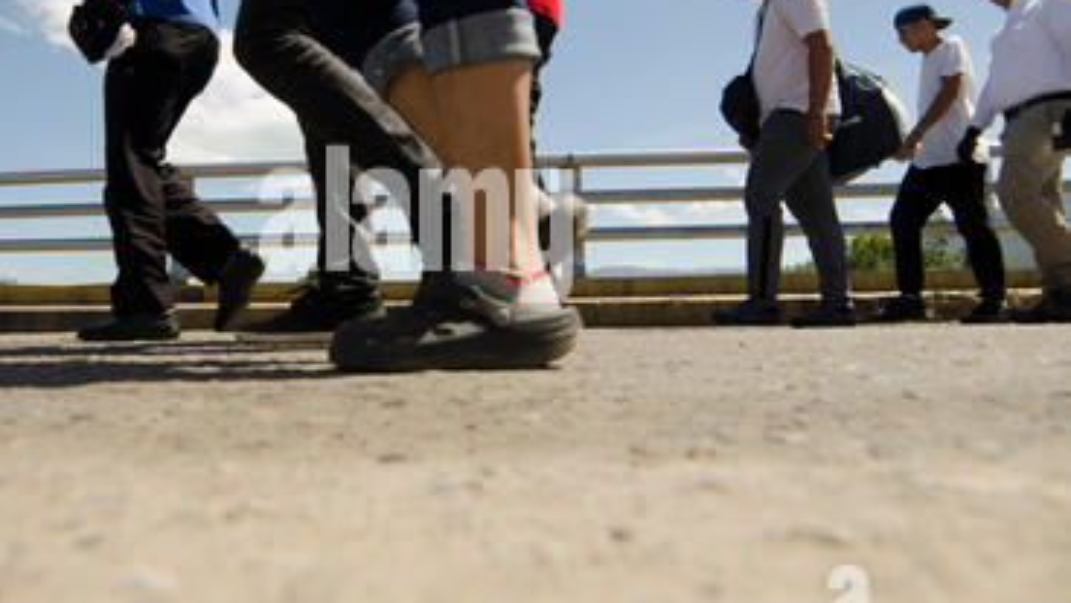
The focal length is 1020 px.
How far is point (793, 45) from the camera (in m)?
4.097
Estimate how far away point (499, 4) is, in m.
2.232
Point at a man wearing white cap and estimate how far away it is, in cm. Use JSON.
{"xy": [790, 135], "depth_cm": 405.7}
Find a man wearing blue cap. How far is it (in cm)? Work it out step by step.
Location: (941, 173)
Opposite edges: (929, 7), (964, 321)
Span in the image = sqrt((964 - 929)^2 + (321 - 7)^2) = 316 px
Actual span ≈ 147.2 cm
Distance from the camera = focal length * actual span / span in the image = 1020 * 147.2 / 316 = 475.1 cm
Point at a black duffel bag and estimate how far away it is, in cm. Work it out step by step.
Location: (865, 123)
Opposite edges: (857, 176), (868, 71)
Span in the image = sqrt((868 - 857)^2 + (176 - 71)^2) = 106 px
Actual span ≈ 44.1 cm
Distance from the camera = focal length * actual span / span in the image = 1020 * 44.1 / 106 = 424.4 cm
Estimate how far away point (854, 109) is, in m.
4.322
